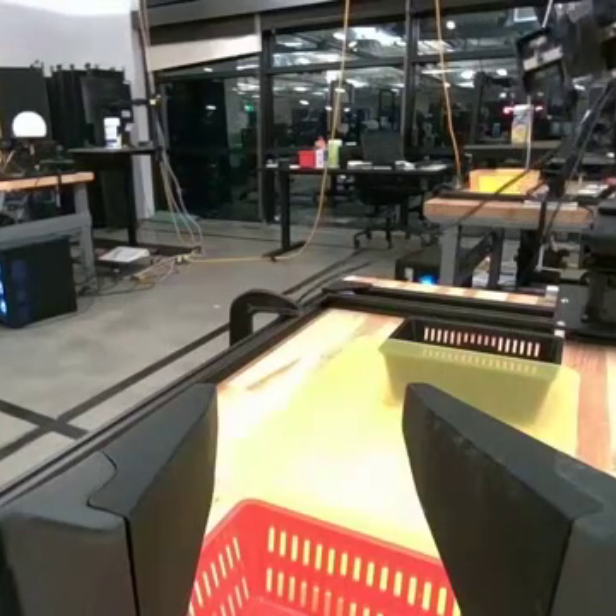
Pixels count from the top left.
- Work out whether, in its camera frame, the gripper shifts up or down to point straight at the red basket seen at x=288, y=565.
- To point straight at the red basket seen at x=288, y=565, the robot's hand shifts in its camera picture down.
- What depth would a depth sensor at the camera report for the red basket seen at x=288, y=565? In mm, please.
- The distance between the camera and the red basket seen at x=288, y=565 comes out to 287 mm.
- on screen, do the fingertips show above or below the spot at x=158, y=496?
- The fingertips appear above the spot at x=158, y=496 in the picture.
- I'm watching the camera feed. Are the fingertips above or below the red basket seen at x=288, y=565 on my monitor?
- In the image, the fingertips are above the red basket seen at x=288, y=565.
